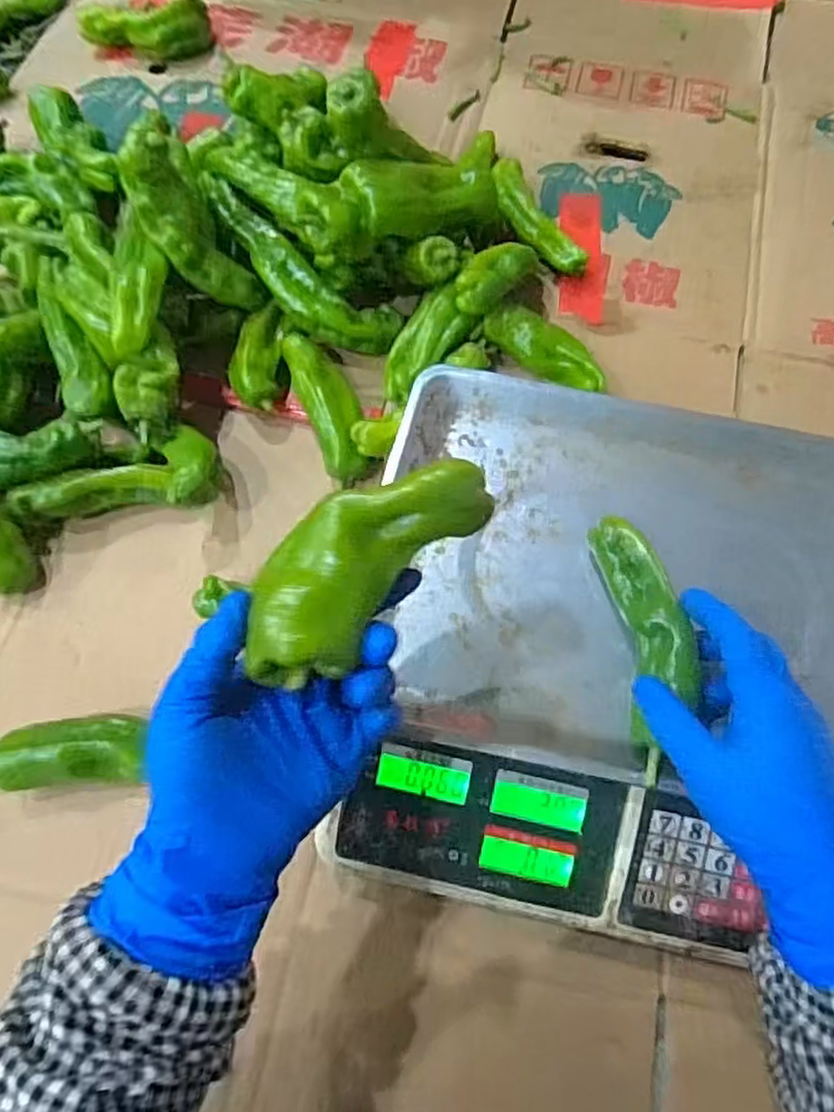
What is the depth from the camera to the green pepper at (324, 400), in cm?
56.2
